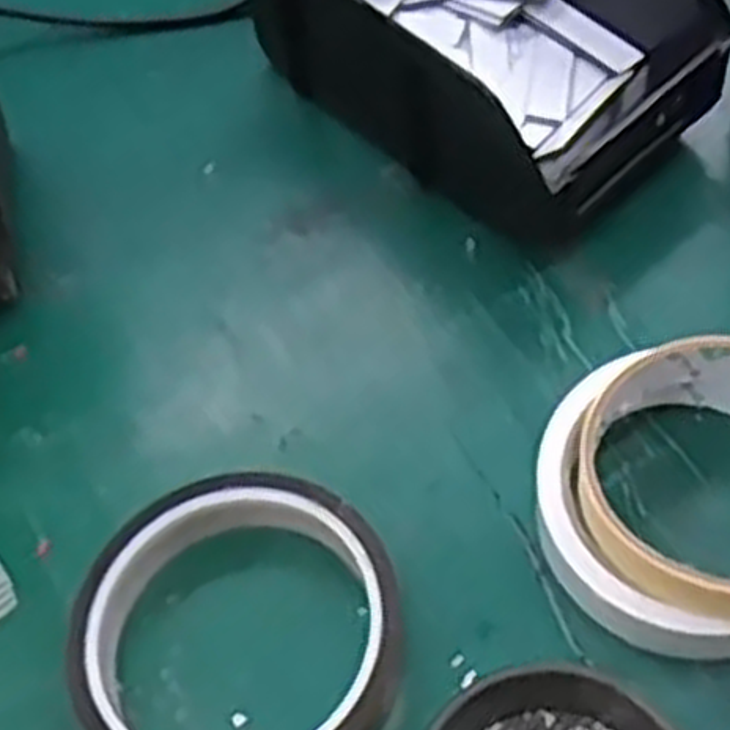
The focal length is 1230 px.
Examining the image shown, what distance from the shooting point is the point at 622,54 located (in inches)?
17.95

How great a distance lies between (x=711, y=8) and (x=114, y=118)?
9.02 inches

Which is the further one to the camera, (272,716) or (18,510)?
(18,510)

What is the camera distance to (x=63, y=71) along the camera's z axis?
49.1 centimetres

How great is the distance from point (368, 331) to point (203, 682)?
12.8 centimetres

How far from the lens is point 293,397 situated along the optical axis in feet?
1.361

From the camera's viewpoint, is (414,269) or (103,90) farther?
(103,90)

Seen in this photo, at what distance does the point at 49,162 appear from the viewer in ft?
1.534

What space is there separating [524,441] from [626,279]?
0.074 metres

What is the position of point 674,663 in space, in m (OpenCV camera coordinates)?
(0.089, 0.085, 0.356)

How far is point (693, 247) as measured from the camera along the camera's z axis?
1.434 ft

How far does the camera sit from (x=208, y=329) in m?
0.431

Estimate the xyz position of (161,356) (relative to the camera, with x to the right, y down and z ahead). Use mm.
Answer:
(-69, -3, 427)

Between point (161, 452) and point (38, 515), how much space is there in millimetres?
42

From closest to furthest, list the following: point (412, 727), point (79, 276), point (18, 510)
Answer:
point (412, 727)
point (18, 510)
point (79, 276)

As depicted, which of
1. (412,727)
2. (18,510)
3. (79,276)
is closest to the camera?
(412,727)

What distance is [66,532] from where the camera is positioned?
0.397 metres

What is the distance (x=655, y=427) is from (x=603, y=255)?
68mm

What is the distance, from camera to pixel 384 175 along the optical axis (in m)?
0.464

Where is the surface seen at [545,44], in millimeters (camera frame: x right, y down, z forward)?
(69, -123, 465)

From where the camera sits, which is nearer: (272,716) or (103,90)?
(272,716)

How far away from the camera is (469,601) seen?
1.225 feet

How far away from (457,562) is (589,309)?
101mm
